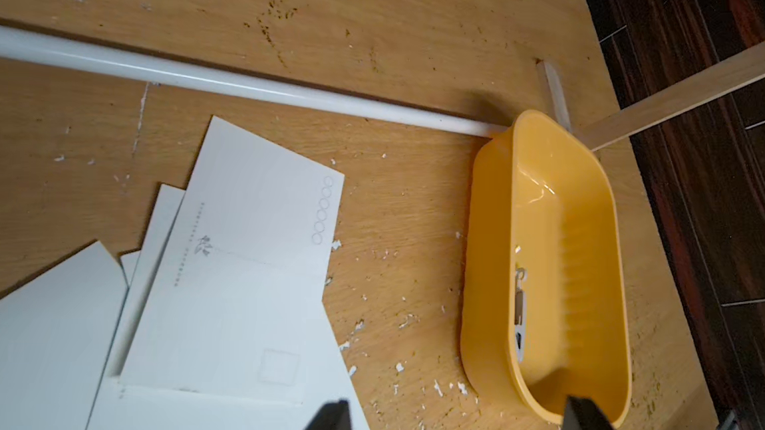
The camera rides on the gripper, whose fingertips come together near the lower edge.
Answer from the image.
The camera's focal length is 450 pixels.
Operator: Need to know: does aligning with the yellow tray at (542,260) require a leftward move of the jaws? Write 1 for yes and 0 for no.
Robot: 0
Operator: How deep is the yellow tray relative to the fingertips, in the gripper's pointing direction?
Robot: 30.4 cm forward.
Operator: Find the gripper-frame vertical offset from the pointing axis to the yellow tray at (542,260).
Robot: 19.4 cm down.
